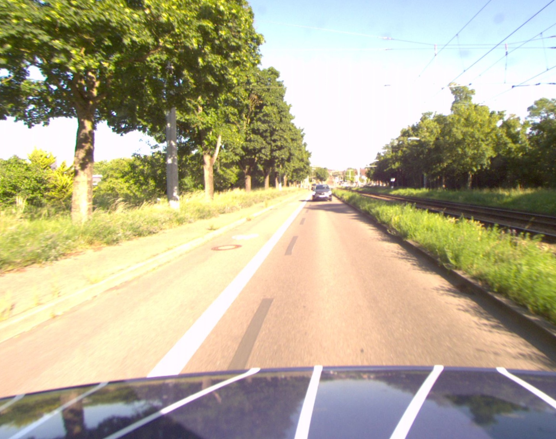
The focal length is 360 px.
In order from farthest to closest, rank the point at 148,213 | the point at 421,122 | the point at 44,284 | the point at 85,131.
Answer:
the point at 421,122 > the point at 148,213 > the point at 85,131 > the point at 44,284

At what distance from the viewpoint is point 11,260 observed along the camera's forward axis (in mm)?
7018

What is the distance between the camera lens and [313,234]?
11690mm

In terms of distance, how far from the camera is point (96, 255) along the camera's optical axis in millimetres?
8959

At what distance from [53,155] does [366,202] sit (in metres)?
34.0

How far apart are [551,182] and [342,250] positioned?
39068mm

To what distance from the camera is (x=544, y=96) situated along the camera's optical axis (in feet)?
137

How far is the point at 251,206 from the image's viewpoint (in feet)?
81.1

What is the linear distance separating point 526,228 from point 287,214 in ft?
39.4

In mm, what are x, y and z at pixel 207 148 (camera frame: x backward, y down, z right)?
(-20904, -4137, -3854)

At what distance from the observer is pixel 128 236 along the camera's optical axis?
1095 centimetres

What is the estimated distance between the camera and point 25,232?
9427 mm

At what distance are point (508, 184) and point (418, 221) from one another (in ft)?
144

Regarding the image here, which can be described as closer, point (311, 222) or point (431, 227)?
point (431, 227)

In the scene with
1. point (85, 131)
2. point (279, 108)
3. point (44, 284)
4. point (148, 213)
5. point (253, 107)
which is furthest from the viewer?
point (253, 107)

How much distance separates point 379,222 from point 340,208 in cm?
1066

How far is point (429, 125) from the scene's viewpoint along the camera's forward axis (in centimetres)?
5349

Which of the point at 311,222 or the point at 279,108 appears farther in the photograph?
the point at 279,108

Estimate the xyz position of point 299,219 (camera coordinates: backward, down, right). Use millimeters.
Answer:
(-16791, -17, 1159)

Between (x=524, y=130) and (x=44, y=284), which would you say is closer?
(x=44, y=284)

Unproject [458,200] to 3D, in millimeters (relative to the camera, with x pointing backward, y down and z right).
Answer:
(-24413, -1373, 13222)

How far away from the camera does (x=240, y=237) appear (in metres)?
12.2

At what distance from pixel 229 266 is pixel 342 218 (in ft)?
32.1
